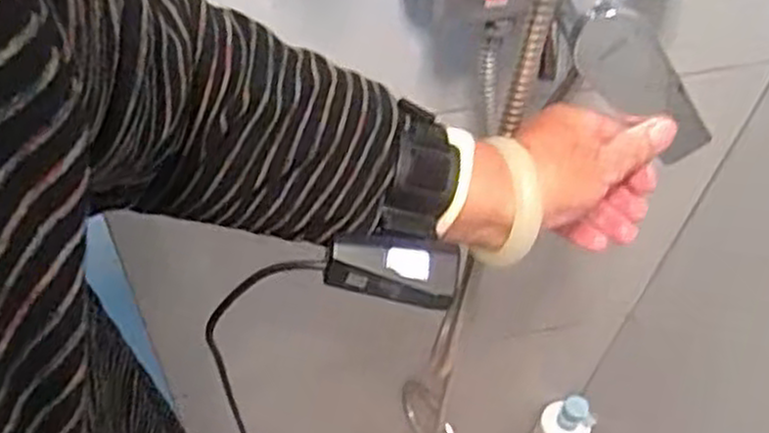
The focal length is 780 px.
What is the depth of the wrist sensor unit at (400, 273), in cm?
41.3
